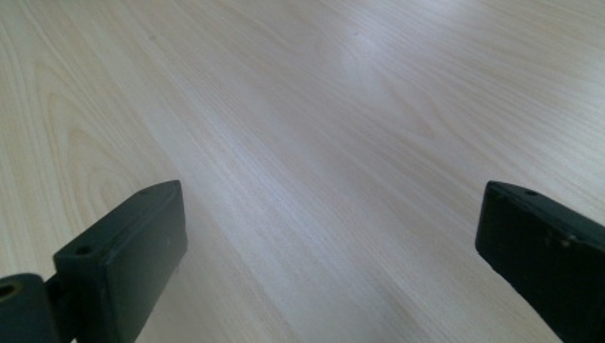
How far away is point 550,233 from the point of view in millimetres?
70

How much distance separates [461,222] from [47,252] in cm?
20.0

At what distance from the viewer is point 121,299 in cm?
6.1

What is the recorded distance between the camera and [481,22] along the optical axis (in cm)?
25.7

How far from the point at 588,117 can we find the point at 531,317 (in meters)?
0.14

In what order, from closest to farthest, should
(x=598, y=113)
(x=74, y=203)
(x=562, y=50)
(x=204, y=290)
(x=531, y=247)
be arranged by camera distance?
(x=531, y=247)
(x=204, y=290)
(x=74, y=203)
(x=598, y=113)
(x=562, y=50)

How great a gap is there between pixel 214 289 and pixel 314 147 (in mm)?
92

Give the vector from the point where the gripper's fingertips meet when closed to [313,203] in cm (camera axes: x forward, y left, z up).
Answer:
(4.8, 0.3, -1.0)

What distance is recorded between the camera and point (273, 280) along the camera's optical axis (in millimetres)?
138

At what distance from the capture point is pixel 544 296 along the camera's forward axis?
73 millimetres

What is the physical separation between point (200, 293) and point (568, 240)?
5.06 inches

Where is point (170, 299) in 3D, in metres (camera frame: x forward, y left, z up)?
(0.134, 0.057, -0.056)

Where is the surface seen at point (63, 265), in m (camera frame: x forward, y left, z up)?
(0.056, 0.043, -0.017)

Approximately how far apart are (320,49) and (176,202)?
18.8 cm

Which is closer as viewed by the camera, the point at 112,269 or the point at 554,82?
the point at 112,269

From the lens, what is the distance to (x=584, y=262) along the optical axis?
6.3 cm

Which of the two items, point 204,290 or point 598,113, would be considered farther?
point 598,113

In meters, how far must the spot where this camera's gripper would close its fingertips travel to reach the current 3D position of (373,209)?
0.06

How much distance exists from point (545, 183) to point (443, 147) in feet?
0.18

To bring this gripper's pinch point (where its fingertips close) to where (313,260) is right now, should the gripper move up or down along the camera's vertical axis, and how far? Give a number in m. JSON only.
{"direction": "down", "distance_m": 0.035}

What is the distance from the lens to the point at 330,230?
0.15 meters

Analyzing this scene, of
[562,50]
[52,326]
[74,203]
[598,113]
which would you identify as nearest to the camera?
[52,326]

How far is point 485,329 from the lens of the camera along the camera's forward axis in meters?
0.13

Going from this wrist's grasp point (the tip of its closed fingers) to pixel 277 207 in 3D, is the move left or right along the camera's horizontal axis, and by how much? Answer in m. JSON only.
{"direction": "left", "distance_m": 0.021}

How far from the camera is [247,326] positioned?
0.419 feet

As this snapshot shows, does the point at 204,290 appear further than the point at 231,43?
No

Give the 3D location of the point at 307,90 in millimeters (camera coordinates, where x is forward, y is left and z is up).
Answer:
(208, -4, 54)
